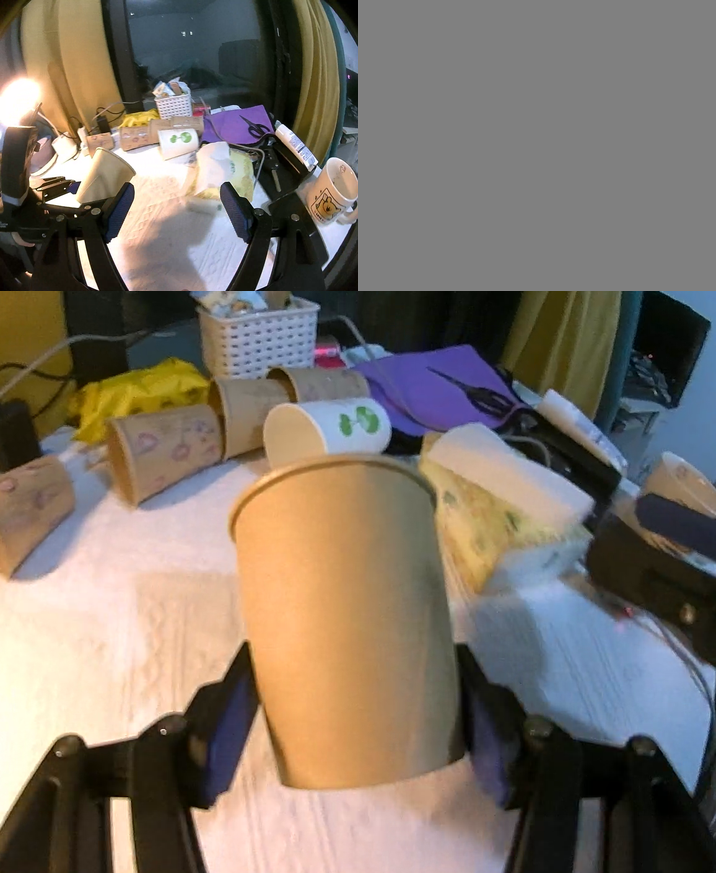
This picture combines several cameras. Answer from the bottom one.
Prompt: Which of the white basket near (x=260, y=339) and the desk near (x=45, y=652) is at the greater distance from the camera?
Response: the white basket

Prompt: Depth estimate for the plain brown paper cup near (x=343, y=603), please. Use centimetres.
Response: 8.8 cm

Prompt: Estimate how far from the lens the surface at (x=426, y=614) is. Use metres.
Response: 0.094 m

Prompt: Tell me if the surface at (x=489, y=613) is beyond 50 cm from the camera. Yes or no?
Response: no

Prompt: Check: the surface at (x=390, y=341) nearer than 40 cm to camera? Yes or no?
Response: no

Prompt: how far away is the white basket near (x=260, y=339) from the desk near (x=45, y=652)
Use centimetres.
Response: 30.0 cm

